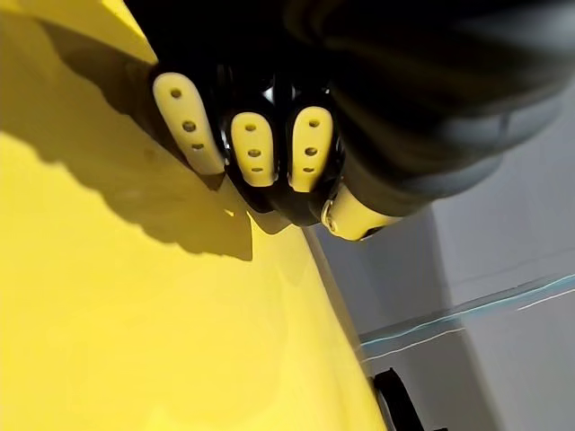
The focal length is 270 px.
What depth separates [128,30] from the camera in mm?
77

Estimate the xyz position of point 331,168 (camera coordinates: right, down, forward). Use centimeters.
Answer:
(1.2, -1.9, 9.5)

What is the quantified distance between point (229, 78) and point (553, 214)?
915 mm

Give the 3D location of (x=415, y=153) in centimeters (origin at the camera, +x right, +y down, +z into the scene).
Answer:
(2.6, -1.5, 5.9)

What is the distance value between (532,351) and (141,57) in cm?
100.9

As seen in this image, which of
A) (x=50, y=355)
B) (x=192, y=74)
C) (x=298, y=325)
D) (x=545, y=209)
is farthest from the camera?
(x=545, y=209)

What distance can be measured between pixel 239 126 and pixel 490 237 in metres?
0.795

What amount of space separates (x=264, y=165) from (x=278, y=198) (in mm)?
42

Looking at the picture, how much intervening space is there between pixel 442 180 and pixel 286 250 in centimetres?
12.5

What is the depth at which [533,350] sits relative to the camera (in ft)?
2.369

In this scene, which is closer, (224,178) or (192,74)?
(192,74)

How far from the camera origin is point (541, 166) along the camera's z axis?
0.677 metres

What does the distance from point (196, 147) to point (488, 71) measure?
7.8 centimetres

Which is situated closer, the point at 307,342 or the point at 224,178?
the point at 224,178

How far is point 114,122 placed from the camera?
0.193 ft

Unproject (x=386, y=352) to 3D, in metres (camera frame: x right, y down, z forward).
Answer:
(0.234, 0.336, 0.709)

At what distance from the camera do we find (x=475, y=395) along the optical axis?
2.382 ft

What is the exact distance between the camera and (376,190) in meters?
0.075

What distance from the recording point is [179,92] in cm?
7.3

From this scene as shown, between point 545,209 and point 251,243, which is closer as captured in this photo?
point 251,243

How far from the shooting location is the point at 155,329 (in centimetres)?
4.8

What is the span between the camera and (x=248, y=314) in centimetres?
10.6

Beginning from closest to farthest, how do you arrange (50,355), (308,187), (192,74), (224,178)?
(50,355) → (192,74) → (308,187) → (224,178)
